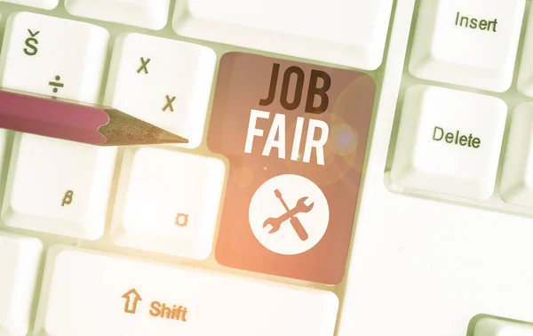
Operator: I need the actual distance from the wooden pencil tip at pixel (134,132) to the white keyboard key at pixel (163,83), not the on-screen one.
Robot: 1.0 cm.
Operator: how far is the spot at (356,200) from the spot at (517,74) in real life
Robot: 3.8 cm.
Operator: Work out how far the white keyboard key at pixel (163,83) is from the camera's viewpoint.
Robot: 13.6 cm.
